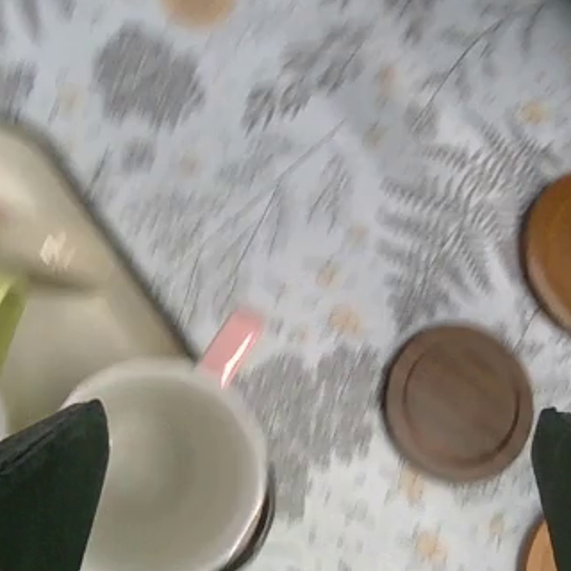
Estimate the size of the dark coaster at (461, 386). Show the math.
Real size ≈ 8.8 cm
Opposite edges: (458, 325), (458, 482)
Apparent size = 482 - 325 = 157 px
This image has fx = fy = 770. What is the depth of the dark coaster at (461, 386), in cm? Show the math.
Depth = focal length × real size / apparent size = 770 × 8.8 / 157 = 43.2 cm
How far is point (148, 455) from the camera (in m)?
0.313
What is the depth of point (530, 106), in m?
0.481
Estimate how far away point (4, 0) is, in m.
0.410
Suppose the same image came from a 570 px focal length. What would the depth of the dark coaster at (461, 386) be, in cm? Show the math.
Depth = focal length × real size / apparent size = 570 × 8.8 / 157 = 31.9 cm
